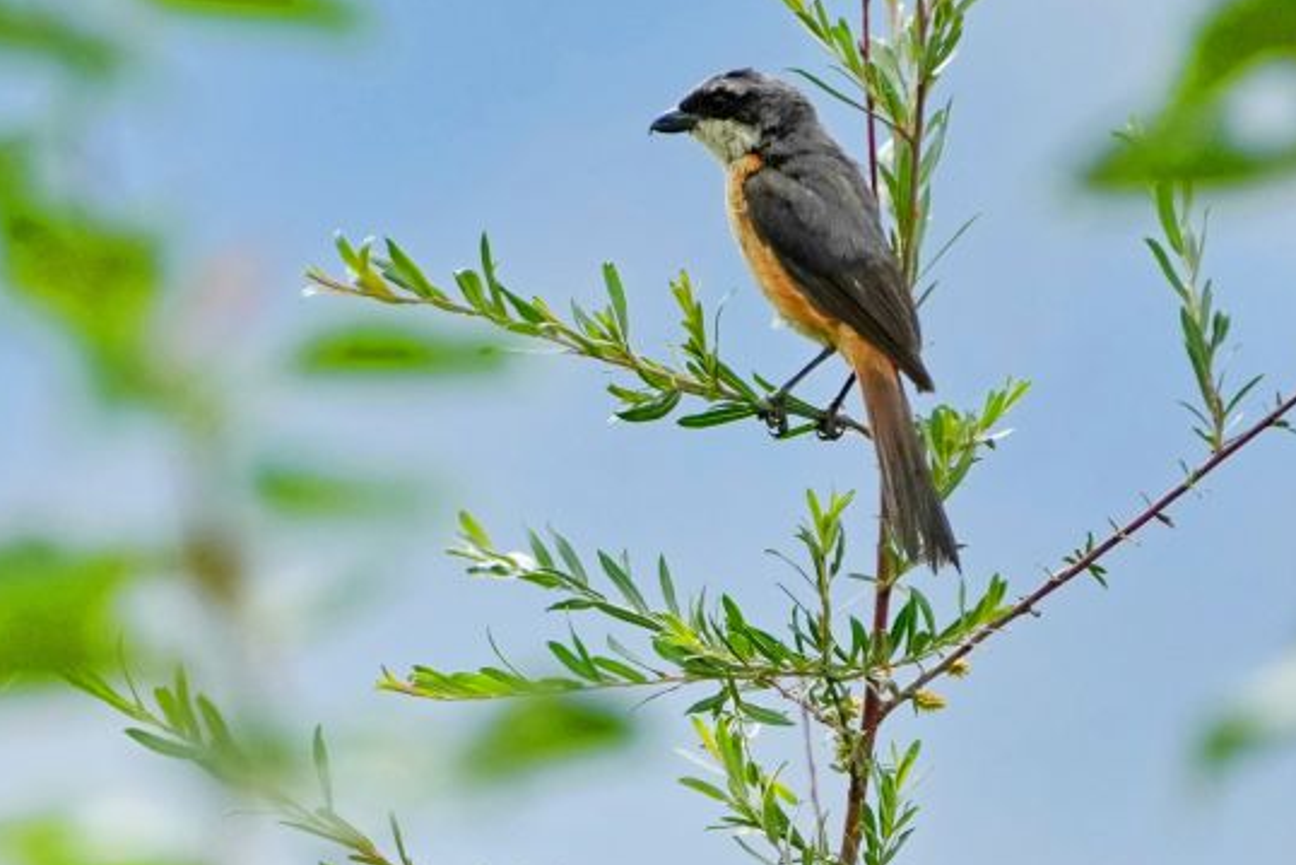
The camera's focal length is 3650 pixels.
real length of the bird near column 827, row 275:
0.24 m
